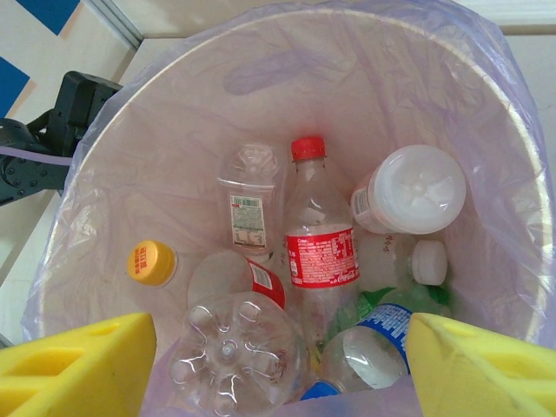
(1) After a horizontal flip of the image, would the red-capped bottle at [319, 221] sit on the left side of the white-capped bottle at [413, 195]?
Solution: no
(2) If this shot were displayed unmirrored, unlike a selfie preview, is the white-capped bottle at [413, 195] on the left or right of the red-capped bottle at [319, 221]?
Solution: right
